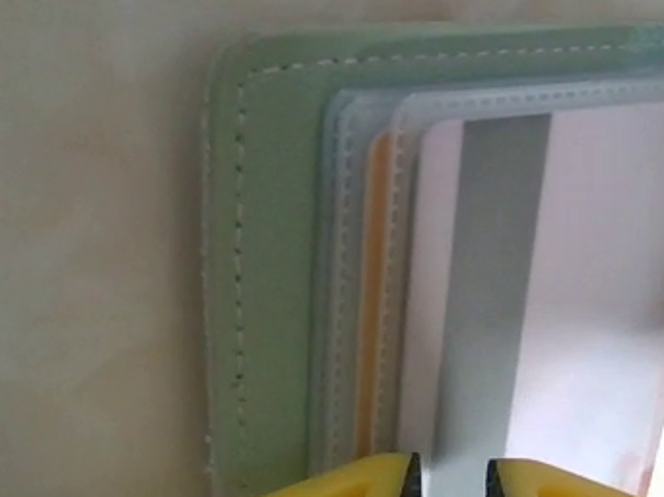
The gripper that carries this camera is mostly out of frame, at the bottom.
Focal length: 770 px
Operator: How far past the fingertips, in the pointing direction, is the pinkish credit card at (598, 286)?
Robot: Roughly 0.8 in ahead of the tips.
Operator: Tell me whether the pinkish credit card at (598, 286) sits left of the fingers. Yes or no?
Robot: No
